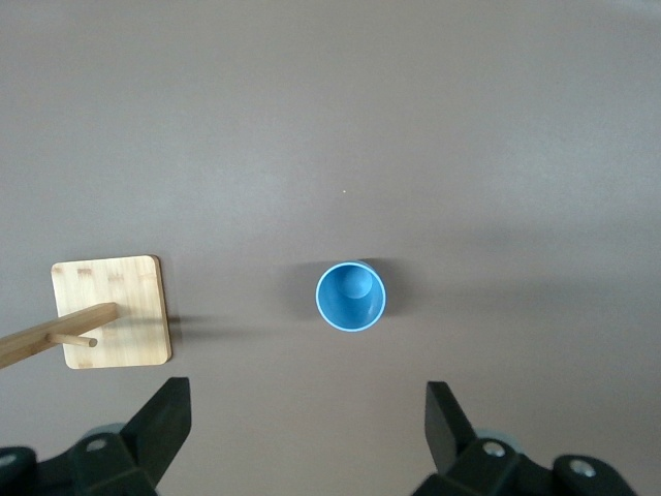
Euclidean distance, fingertips → the cup?
39 cm

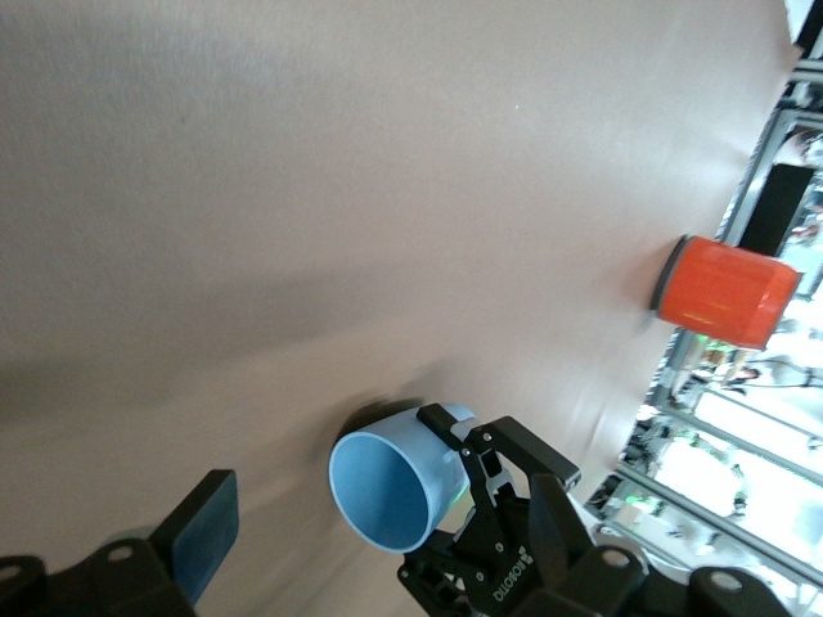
Euclidean distance, fingertips → the cup at pixel (x=395, y=478)?
20 cm

